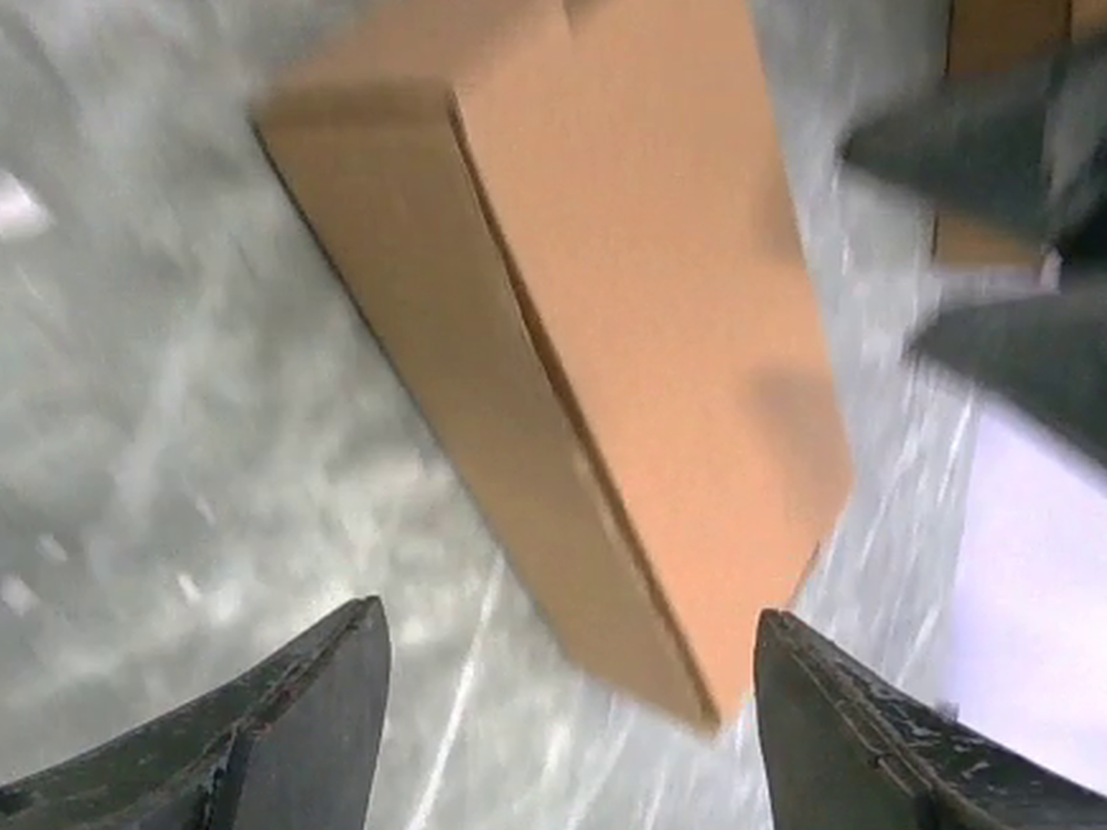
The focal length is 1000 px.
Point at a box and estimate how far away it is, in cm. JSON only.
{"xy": [528, 161], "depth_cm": 16.3}
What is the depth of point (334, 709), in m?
0.121
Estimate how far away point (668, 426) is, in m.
0.213
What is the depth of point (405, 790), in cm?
24.4
